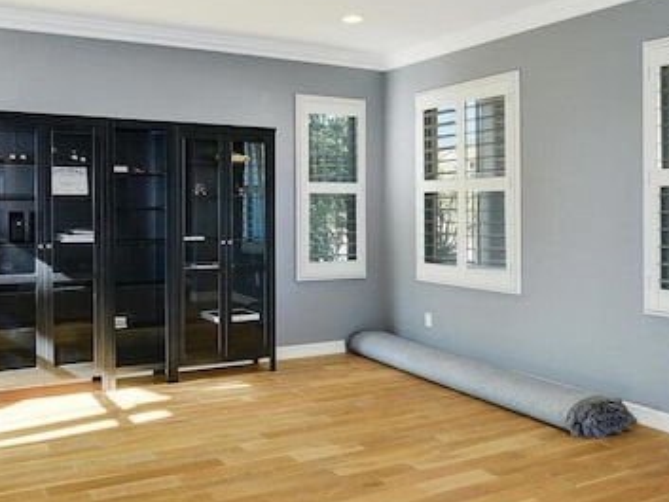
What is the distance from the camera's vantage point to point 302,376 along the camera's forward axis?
210 inches

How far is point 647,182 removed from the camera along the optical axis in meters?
4.25

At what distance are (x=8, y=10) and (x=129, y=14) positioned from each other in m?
0.84

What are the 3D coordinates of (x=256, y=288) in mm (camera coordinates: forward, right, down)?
(5422, -635, 301)

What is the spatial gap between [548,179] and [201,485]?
3139 millimetres

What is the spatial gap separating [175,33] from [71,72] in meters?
0.87

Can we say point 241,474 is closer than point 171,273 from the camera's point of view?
Yes

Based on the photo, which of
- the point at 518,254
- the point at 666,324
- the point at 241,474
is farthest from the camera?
the point at 518,254

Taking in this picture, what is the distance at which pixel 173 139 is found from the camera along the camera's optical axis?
4.92m

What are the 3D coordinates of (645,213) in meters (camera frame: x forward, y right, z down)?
(4.29, 1.84, -0.24)

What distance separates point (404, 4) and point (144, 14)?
184 centimetres

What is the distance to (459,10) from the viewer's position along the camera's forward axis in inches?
191

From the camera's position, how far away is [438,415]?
445 cm

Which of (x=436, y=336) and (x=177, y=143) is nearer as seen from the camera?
(x=177, y=143)

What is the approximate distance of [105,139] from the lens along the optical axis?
4.63 meters

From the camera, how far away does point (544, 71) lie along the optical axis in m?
4.85

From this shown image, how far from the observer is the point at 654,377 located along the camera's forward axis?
4.31 m

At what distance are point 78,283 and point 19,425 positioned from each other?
1075 millimetres

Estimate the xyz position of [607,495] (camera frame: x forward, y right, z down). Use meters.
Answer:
(3.33, 1.23, 1.11)

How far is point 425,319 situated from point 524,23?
251 centimetres

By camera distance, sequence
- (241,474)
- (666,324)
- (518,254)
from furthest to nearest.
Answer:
1. (518,254)
2. (666,324)
3. (241,474)

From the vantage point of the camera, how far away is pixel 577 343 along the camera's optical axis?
4.74 m

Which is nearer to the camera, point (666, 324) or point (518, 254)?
point (666, 324)
